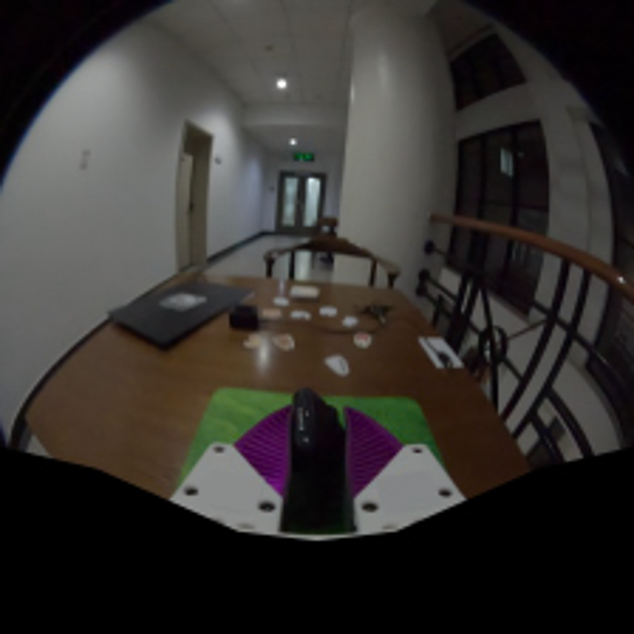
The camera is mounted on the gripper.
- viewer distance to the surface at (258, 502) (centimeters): 6.4
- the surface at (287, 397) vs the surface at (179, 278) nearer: surface at (287, 397)
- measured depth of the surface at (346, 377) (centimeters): 34.5
